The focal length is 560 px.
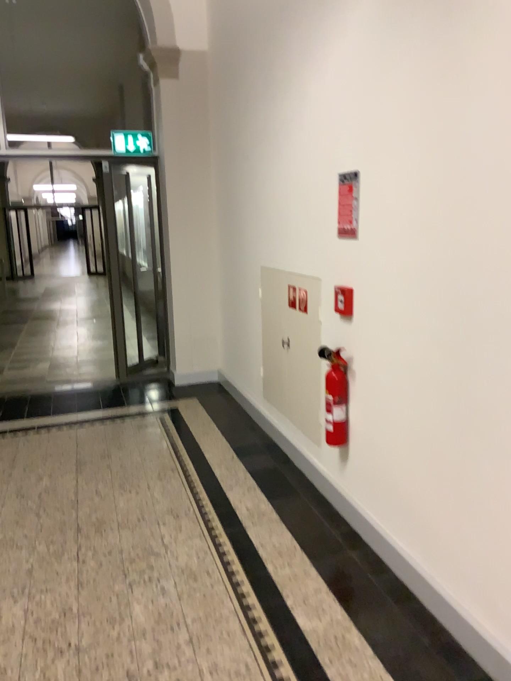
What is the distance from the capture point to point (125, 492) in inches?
132

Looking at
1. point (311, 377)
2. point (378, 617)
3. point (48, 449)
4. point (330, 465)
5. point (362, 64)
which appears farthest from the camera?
point (48, 449)

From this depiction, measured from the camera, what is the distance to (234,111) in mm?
4500

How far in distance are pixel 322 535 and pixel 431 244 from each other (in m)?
1.57

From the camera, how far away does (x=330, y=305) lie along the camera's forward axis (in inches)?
116

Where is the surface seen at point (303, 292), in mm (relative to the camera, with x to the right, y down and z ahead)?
(288, -238, 3312)

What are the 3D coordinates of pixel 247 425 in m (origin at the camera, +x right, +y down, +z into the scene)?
(-0.05, 0.72, 4.39)

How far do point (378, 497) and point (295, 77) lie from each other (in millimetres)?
2300

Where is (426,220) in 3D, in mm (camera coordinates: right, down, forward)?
(642, -420, 2109)

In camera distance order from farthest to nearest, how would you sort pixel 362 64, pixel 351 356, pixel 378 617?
pixel 351 356 > pixel 362 64 > pixel 378 617

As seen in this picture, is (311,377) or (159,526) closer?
(159,526)

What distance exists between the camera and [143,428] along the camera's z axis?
442cm

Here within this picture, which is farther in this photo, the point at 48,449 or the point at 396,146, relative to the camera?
the point at 48,449

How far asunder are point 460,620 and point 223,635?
874mm

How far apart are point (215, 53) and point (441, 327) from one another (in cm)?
390

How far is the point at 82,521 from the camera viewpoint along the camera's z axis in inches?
119

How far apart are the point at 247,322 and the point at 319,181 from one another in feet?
5.81

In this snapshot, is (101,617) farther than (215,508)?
No

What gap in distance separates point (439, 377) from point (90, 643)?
64.8 inches

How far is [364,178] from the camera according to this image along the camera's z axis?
2.53 m

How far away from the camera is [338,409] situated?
284 cm

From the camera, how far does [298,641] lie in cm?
211

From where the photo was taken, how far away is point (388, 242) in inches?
93.7
